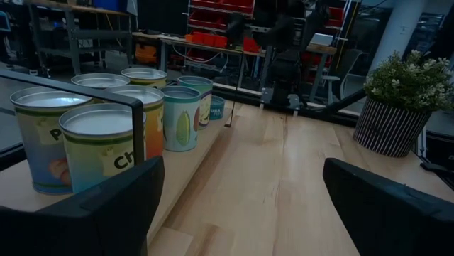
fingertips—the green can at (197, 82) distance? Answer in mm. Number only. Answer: 318
